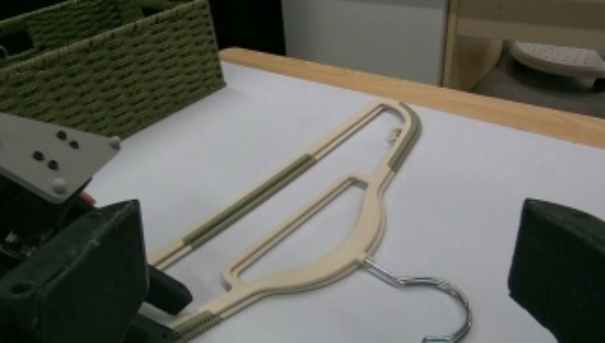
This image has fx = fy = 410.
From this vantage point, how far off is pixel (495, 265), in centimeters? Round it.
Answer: 28 centimeters
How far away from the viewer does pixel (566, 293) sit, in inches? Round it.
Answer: 3 inches
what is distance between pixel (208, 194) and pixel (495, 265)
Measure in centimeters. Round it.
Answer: 25 centimeters
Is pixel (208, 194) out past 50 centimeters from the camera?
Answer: Nope
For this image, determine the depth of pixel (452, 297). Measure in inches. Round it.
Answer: 10 inches
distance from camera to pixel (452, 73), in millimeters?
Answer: 1555 millimeters
